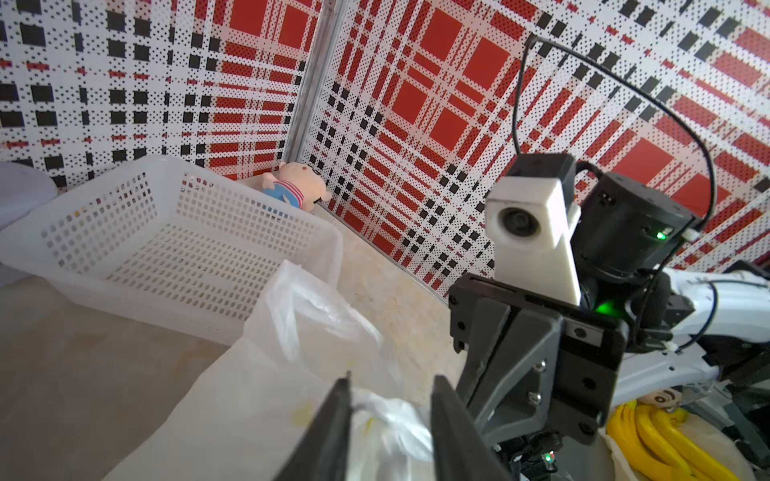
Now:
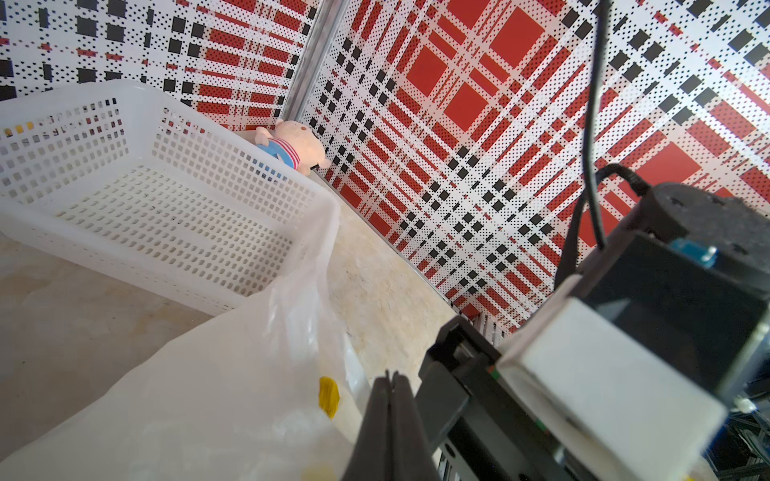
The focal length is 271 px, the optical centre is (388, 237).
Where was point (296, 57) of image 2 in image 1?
[292, 105]
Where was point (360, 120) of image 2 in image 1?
[355, 152]
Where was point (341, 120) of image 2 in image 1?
[338, 154]
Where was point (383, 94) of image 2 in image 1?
[372, 126]
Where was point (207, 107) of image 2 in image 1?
[218, 162]
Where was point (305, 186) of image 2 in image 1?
[310, 222]
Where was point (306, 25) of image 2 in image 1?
[297, 77]
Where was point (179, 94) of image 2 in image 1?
[194, 155]
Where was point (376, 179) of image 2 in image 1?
[375, 203]
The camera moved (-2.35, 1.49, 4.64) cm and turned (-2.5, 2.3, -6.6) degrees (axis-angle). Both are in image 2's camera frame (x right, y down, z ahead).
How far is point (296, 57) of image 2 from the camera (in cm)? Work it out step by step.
Same point in image 1: (292, 105)
Lens distortion: small, but non-square pixels can throw off triangulation
Depth by eye ≈ 65.1 cm
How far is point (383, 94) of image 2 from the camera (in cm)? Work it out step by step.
Same point in image 1: (372, 126)
Lens distortion: small, but non-square pixels can throw off triangulation
Depth by eye ≈ 65.3 cm
